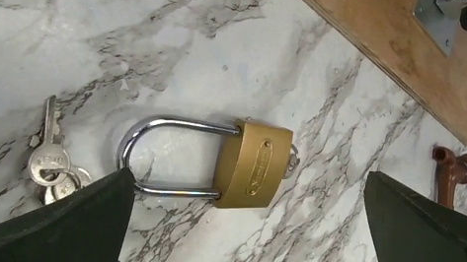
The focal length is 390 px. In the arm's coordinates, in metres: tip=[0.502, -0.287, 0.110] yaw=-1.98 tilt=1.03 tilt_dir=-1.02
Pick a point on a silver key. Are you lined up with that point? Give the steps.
Silver key: at (75, 179)
Spot straight below the gripper: (145, 156)
Error right in the picture ≈ -0.036 m
Error up in the picture ≈ -0.007 m
Picture right, in the arm's axes = (cos(yaw), sin(yaw)) = (cos(-1.98), sin(-1.98)) = (-0.398, -0.917)
Picture up, in the arm's axes = (-sin(yaw), cos(yaw)) = (0.917, -0.398)
Move = error right × picture right + error up × picture up = -0.036 × (-0.398, -0.917) + (-0.007) × (0.917, -0.398) = (0.008, 0.036) m
Target = tip + move = (0.502, -0.287) + (0.008, 0.036) = (0.510, -0.251) m
Length of the move = √(0.008² + 0.036²) = 0.037 m
Lined up (within 0.02 m)? 0.037 ≥ 0.02, so no
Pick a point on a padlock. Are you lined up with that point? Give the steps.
Padlock: at (257, 155)
Spot straight below the gripper: (145, 156)
Error right in the picture ≈ 0.066 m
Error up in the picture ≈ -0.004 m
Picture right, in the arm's axes = (cos(yaw), sin(yaw)) = (cos(-1.98), sin(-1.98)) = (-0.398, -0.917)
Picture up, in the arm's axes = (-sin(yaw), cos(yaw)) = (0.917, -0.398)
Move = error right × picture right + error up × picture up = 0.066 × (-0.398, -0.917) + (-0.004) × (0.917, -0.398) = (-0.030, -0.059) m
Target = tip + move = (0.502, -0.287) + (-0.030, -0.059) = (0.472, -0.346) m
Length of the move = √((-0.030)² + (-0.059)²) = 0.066 m
Lined up (within 0.02 m)? 0.066 ≥ 0.02, so no
